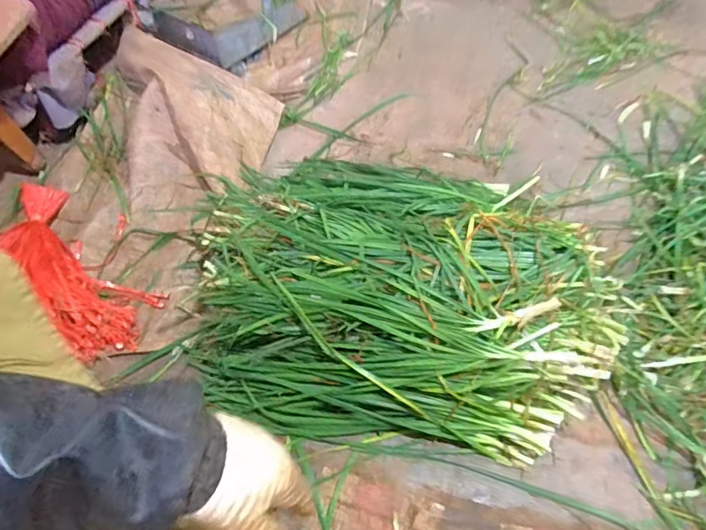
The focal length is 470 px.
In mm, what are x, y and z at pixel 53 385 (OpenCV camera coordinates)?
(-154, 62, 249)

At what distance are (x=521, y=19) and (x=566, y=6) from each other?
0.14 metres

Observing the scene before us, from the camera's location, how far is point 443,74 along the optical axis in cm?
108.7

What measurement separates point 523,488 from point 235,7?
126.1 cm

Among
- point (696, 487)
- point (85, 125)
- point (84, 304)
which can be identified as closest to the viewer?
point (696, 487)

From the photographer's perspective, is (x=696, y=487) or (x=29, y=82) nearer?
(x=696, y=487)

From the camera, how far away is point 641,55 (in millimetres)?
1070

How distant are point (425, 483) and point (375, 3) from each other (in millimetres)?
1127

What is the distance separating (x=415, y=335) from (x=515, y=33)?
870mm

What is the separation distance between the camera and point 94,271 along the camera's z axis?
83.0cm

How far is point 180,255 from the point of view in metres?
0.85

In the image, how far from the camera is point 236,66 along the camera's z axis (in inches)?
43.17

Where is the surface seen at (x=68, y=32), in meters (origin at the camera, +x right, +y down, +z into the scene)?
(-0.528, -0.432, 0.899)

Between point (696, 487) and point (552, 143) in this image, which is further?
point (552, 143)

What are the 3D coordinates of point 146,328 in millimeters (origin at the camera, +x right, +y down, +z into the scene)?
(-338, 104, 789)

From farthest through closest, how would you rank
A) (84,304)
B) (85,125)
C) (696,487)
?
(85,125), (84,304), (696,487)

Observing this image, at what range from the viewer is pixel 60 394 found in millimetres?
246

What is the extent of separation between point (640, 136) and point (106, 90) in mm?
1125

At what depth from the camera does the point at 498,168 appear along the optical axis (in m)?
0.95

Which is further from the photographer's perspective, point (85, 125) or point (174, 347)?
point (85, 125)

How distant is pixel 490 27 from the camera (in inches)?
45.79

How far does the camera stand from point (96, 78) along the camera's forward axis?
40.45 inches

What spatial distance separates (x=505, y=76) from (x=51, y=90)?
3.082ft
